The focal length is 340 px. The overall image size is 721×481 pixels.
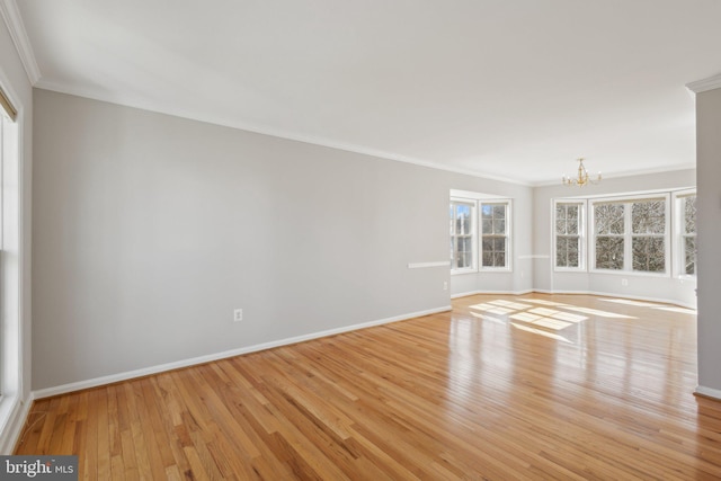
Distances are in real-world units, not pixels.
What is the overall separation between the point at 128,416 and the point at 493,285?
22.1 ft

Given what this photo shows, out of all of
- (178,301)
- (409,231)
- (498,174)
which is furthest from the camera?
(498,174)

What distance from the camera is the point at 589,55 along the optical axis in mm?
2268

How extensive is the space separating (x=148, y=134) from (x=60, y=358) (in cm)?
197

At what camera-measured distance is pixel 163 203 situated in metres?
3.09

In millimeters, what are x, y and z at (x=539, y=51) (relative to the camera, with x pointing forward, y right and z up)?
(2213, 1172, 1243)

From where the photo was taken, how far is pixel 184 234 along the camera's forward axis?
319 cm

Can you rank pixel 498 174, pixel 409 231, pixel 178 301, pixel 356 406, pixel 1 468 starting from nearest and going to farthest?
pixel 1 468 → pixel 356 406 → pixel 178 301 → pixel 409 231 → pixel 498 174

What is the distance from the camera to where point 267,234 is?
3.70 meters

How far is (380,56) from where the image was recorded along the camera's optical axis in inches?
90.5

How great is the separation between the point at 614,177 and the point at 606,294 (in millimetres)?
2388

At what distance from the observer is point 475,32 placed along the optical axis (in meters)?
2.01

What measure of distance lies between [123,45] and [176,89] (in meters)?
0.63

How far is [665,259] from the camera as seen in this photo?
6234 mm

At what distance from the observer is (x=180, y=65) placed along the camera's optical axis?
2434 mm

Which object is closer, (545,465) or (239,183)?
(545,465)

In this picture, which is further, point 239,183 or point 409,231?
point 409,231

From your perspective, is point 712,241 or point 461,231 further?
point 461,231

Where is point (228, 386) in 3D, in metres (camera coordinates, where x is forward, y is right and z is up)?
(2.79, -1.10, -1.21)

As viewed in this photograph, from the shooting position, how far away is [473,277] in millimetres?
7281

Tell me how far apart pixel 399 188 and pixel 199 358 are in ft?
11.0

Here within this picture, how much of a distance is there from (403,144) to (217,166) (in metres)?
2.33

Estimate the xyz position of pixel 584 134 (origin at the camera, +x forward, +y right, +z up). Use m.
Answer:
(3.99, 2.65, 1.25)
